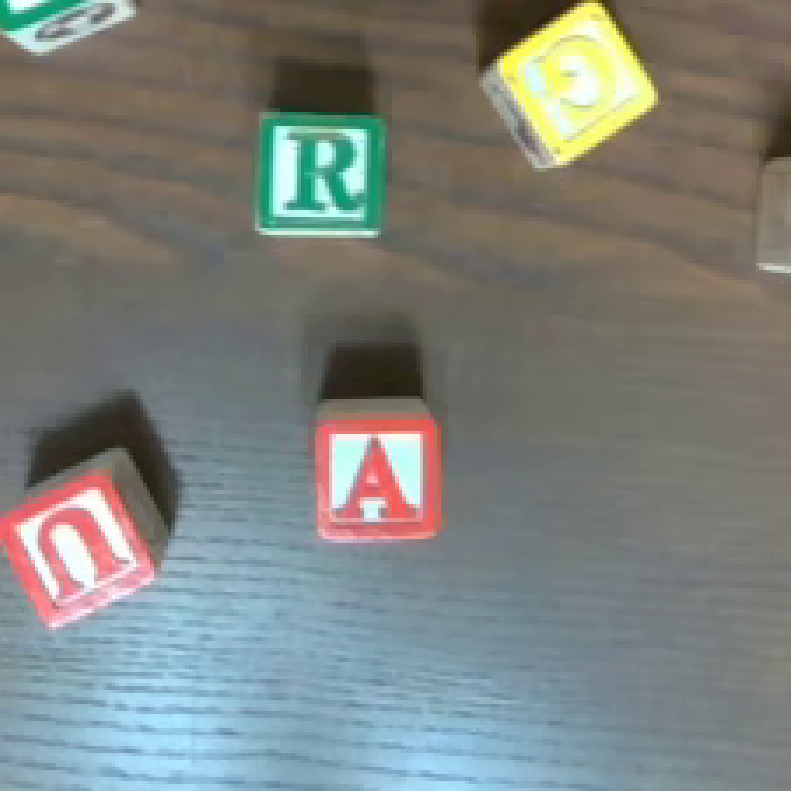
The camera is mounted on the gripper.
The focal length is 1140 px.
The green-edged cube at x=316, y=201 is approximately 1.2 inches in width.
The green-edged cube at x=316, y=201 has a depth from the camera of 10.8 inches.
